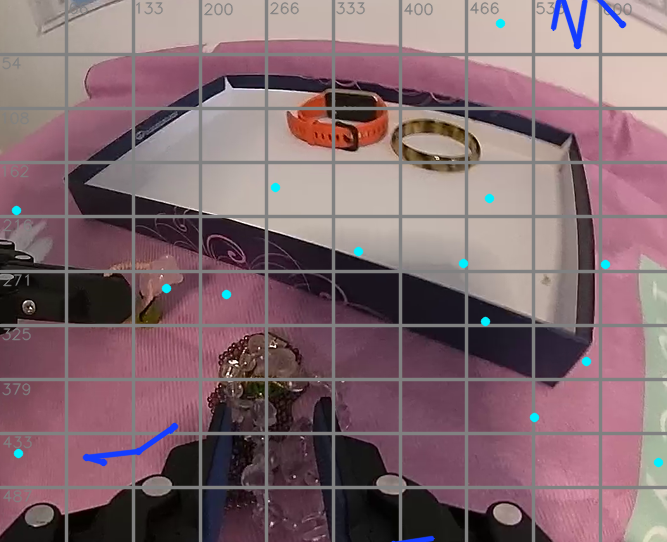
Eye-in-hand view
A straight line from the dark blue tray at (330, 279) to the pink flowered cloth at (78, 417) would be 4.8 inches long.
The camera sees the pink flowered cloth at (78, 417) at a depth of 5.0 inches.
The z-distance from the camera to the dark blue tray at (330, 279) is 6.2 inches.
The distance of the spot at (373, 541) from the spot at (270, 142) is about 10.2 inches.
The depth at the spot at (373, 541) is 2.5 inches.
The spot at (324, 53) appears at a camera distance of 13.7 inches.
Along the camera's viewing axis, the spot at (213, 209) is 8.6 inches out.
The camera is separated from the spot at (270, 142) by 10.7 inches.
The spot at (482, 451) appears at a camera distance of 4.7 inches.
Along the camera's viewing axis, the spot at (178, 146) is 11.0 inches out.
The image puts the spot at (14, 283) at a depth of 3.8 inches.
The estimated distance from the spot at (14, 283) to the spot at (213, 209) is 5.2 inches.
